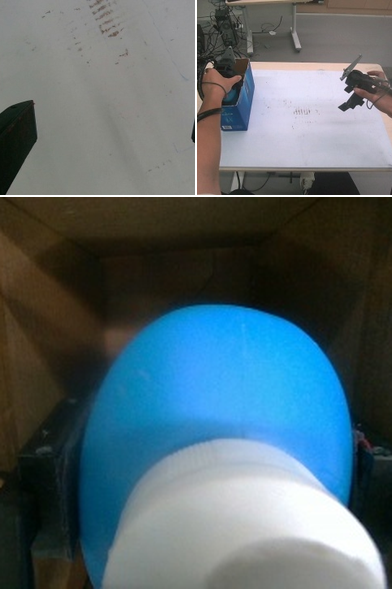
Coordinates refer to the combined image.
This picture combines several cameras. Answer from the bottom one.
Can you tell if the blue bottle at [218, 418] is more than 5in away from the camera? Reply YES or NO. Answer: NO.
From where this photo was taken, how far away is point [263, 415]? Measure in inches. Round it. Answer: ~3in.
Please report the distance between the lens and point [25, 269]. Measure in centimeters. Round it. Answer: ~10cm.
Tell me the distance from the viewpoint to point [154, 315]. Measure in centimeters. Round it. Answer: ~22cm.
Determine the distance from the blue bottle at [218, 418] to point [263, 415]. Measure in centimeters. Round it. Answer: ~1cm.
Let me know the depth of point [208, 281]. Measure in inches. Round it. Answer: ~9in.
